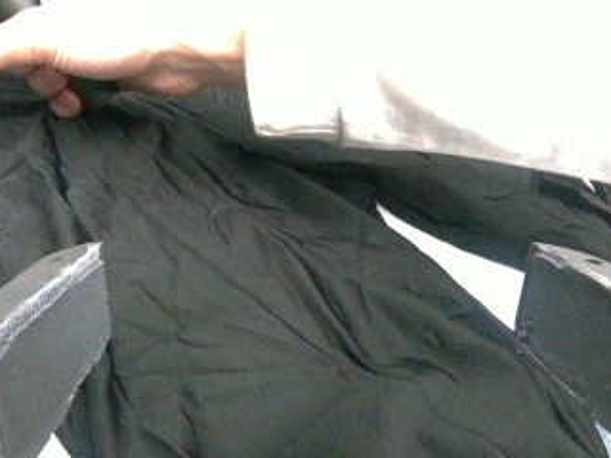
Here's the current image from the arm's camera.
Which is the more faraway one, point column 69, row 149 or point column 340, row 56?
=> point column 69, row 149
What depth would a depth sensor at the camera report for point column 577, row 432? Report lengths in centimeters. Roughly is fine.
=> 17 centimetres
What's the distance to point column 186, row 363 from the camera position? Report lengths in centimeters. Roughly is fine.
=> 16 centimetres
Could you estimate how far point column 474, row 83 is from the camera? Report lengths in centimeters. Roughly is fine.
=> 17 centimetres
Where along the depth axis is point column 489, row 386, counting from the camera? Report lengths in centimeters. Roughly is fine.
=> 18 centimetres
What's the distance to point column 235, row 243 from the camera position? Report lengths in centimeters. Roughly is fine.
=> 21 centimetres
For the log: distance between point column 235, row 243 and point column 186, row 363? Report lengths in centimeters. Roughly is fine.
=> 7 centimetres
